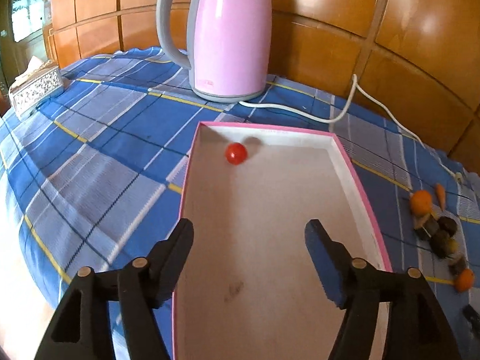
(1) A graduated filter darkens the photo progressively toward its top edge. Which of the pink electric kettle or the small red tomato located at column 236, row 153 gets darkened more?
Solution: The pink electric kettle
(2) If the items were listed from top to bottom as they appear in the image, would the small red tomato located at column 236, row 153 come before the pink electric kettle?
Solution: No
